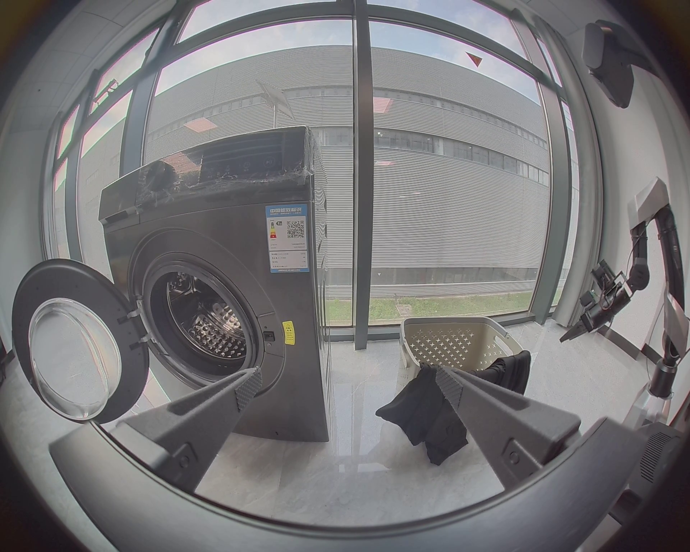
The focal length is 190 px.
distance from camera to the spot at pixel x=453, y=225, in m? 0.94
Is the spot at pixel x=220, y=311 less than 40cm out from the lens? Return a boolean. False
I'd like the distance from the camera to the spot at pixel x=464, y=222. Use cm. 94
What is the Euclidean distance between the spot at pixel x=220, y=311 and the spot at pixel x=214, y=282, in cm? 40
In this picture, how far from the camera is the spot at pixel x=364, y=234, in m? 0.80
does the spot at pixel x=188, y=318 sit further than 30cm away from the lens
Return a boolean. True
